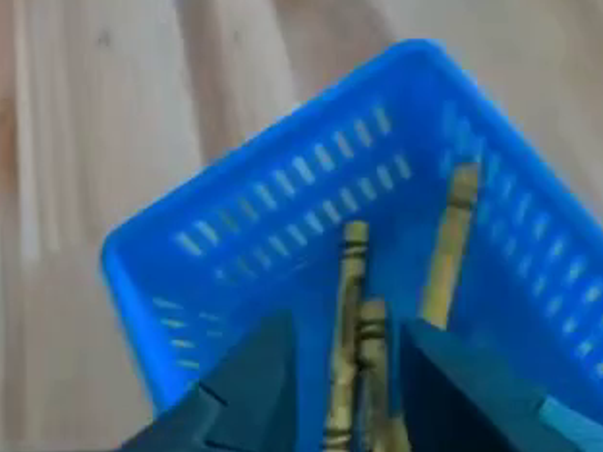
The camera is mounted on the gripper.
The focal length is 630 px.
From where this photo was taken, how far away is the point at (x=250, y=431)? Roughly is fine.
6 cm.
Which one is closer to the lens, the point at (x=573, y=335) or the point at (x=124, y=20), in this image?
The closer one is the point at (x=573, y=335).
Which of the point at (x=310, y=226) or the point at (x=602, y=373) is the shorter distance from the camera?
The point at (x=602, y=373) is in front.
If you measured straight from the point at (x=192, y=223) to the point at (x=602, y=373) with a ruler, what would you get? Roughly is fine.
approx 12 cm
what is distance of the point at (x=192, y=223) to the camera
Roughly is fine.
It's 19 cm away.
Tell me the distance from the camera to the point at (x=232, y=439). Roughly is fine.
Looks like 6 cm.
